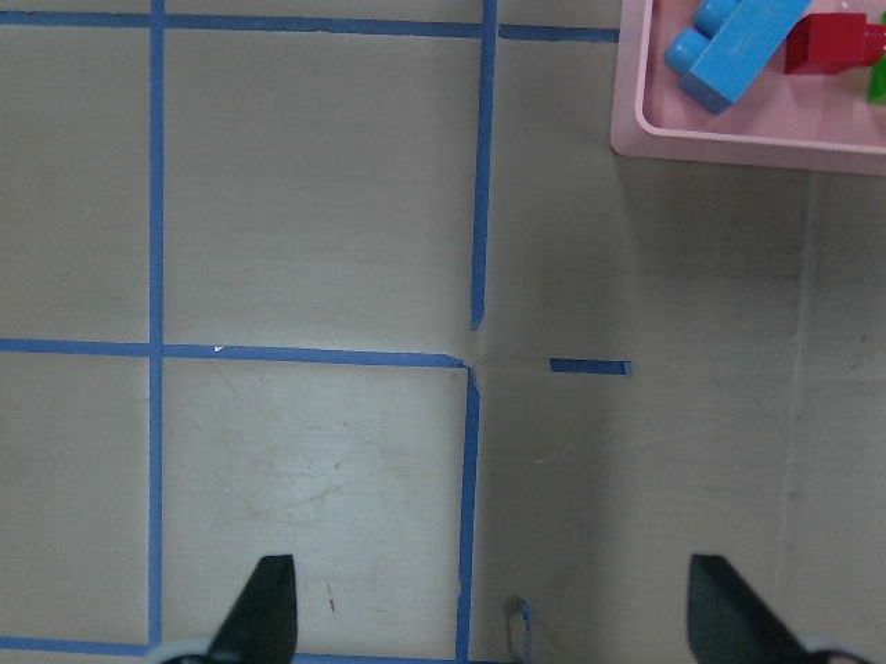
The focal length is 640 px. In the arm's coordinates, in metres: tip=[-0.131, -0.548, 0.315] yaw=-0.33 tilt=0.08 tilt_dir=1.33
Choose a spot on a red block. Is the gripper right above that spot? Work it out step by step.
Red block: at (828, 42)
Spot straight below the gripper: (470, 396)
Offset right in the picture ≈ 0.239 m
Offset up in the picture ≈ 0.236 m
Picture right, in the arm's axes = (cos(yaw), sin(yaw)) = (cos(-0.33), sin(-0.33)) = (0.946, -0.324)
Picture up, in the arm's axes = (-sin(yaw), cos(yaw)) = (0.324, 0.946)
Move = offset right × picture right + offset up × picture up = 0.239 × (0.946, -0.324) + 0.236 × (0.324, 0.946) = (0.303, 0.146) m
Target = tip + move = (-0.131, -0.548) + (0.303, 0.146) = (0.172, -0.402) m
Length of the move = √(0.303² + 0.146²) = 0.336 m
Lined up (within 0.02 m)? 0.336 ≥ 0.02, so no
